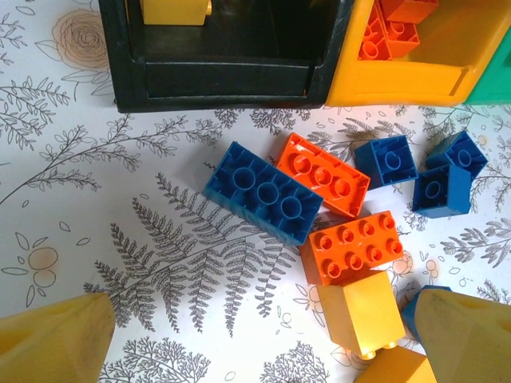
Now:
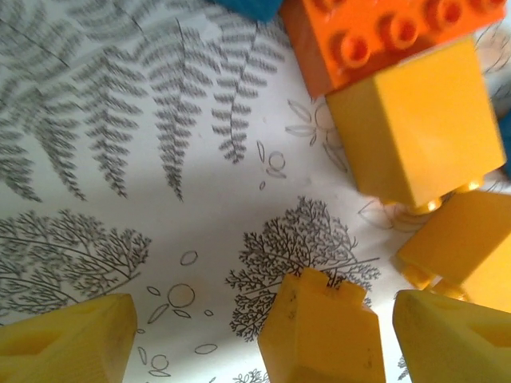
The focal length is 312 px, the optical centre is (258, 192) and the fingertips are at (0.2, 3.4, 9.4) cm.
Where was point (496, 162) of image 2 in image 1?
[401, 334]
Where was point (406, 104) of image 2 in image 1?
[356, 301]
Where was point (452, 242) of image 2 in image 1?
[383, 379]
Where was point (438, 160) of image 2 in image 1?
[372, 331]
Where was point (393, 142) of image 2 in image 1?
[350, 319]
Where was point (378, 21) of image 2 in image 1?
[344, 255]
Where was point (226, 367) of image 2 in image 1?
out of view
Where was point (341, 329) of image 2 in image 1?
out of view
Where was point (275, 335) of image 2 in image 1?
out of view
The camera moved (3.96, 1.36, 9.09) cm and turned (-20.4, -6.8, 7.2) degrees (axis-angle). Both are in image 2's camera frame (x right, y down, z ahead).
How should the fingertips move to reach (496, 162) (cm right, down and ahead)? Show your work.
Same point in image 1: (401, 334)
Lens distortion: small
Corrected for the turn = (401, 334) rotated by (20.4, 6.8, -7.2) degrees = (444, 199)
Shift in x = 444 − 496 = -52 px
Pixels from centre = 444 − 258 = 186 px
Depth = (focal length × move right − pixels from centre × move ahead) ÷ shift = (312 × 3.96 − 186 × 9.09) ÷ (-52) = (1235.52 − 1690.74) ÷ (-52) = -455.22 ÷ (-52) = 8.8 cm
Right of the camera = (x − centre x) × depth ÷ focal length = (496 − 258) × 8.8 ÷ 312 = 6.7 cm
Down from the camera = (y − centre y) × depth ÷ focal length = (162 − 192) × 8.8 ÷ 312 = -0.8 cm
From the fingertips = (right, down, depth) − fingertips = (6.7, -0.8, 8.8) − (0.2, 3.4, 9.4) = (6.5, -4.2, -0.6) cm
Between the fingers? no
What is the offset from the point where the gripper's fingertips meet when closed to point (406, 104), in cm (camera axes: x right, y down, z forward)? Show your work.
Same point in image 1: (356, 301)
Lens distortion: small
Corrected for the turn = (356, 301) rotated by (20.4, 6.8, -7.2) degrees = (399, 173)
Shift in y = 173 − 104 = 69 px
Pixels from centre = 173 − 192 = -19 px
Depth = (focal length × move down − pixels from centre × move ahead) ÷ shift = (312 × 1.36 − (-19) × 9.09) ÷ 69 = (424.32 − (-172.71)) ÷ 69 = 597.03 ÷ 69 = 8.7 cm
Right of the camera = (x − centre x) × depth ÷ focal length = (406 − 258) × 8.7 ÷ 312 = 4.1 cm
Down from the camera = (y − centre y) × depth ÷ focal length = (104 − 192) × 8.7 ÷ 312 = -2.5 cm
From the fingertips = (right, down, depth) − fingertips = (4.1, -2.5, 8.7) − (0.2, 3.4, 9.4) = (3.9, -5.9, -0.7) cm
Between the fingers? no
